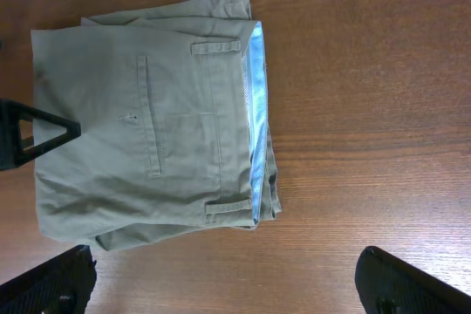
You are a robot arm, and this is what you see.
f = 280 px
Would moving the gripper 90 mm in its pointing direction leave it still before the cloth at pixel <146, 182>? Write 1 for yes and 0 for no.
1
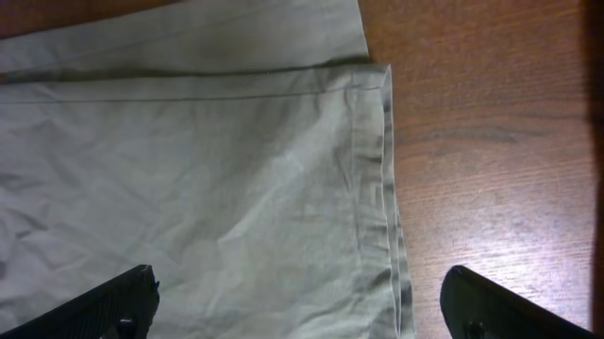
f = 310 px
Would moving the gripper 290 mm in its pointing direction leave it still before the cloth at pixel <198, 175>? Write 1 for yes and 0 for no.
0
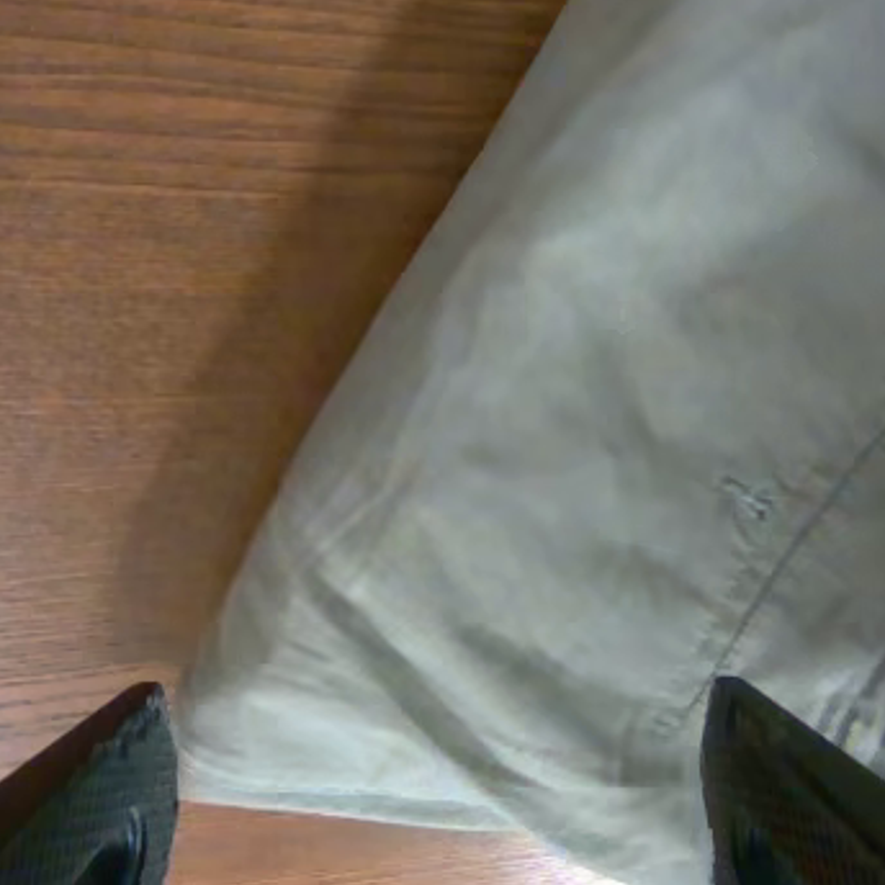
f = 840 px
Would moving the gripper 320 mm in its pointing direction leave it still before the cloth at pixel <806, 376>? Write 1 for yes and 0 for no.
0
